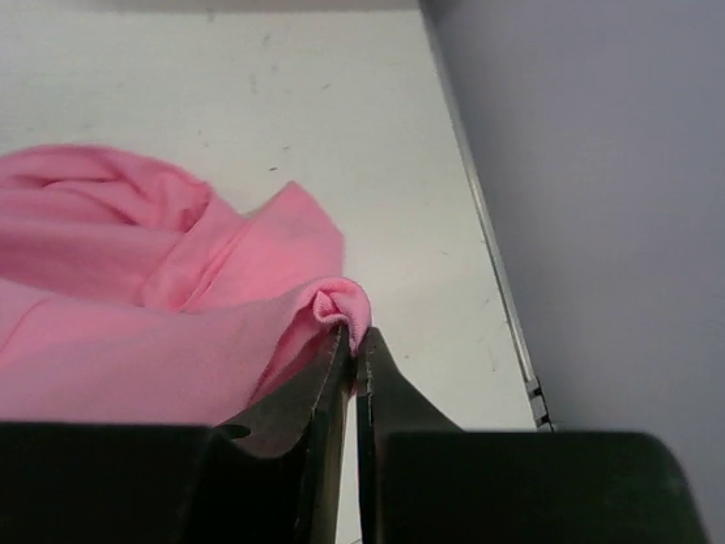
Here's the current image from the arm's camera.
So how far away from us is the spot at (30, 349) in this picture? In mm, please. Somewhere near 268mm.
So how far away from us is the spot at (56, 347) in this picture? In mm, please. Somewhere near 273mm.
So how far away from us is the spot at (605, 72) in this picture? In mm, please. Somewhere near 412mm.
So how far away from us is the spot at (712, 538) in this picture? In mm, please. Somewhere near 421mm.
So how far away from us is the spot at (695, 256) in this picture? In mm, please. Somewhere near 382mm.
